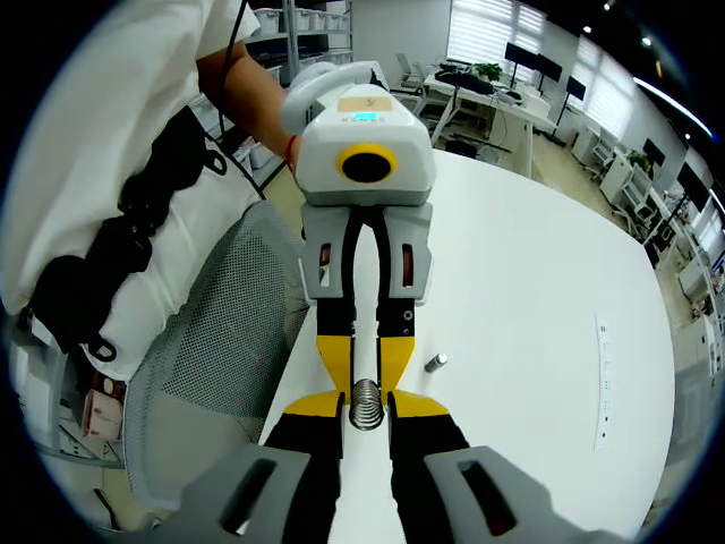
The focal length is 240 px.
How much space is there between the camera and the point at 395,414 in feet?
0.280

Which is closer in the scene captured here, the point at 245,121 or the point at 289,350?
the point at 245,121

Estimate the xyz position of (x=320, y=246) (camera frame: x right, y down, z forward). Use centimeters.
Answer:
(-3.0, -2.1, 14.6)

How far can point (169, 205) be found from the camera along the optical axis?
145 mm

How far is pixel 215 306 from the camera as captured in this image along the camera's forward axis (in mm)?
256

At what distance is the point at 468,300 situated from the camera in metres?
0.365

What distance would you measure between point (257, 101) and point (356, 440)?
0.430 m

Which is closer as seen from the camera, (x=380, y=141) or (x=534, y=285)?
(x=380, y=141)

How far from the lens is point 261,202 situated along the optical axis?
285mm

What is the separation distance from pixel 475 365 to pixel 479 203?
1.234ft

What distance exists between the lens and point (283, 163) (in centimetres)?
182.9

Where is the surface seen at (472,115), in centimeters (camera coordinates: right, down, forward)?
(143.6, -225.0, 243.4)

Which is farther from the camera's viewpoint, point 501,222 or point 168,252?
point 501,222

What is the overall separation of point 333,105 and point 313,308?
0.303 m

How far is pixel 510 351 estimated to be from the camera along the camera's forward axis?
316 mm

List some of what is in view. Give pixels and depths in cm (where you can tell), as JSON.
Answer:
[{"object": "mesh chair", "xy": [216, 362]}, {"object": "short metal pin", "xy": [436, 362], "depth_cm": 26.2}]

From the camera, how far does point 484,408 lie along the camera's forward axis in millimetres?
273

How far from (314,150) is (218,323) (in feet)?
0.849
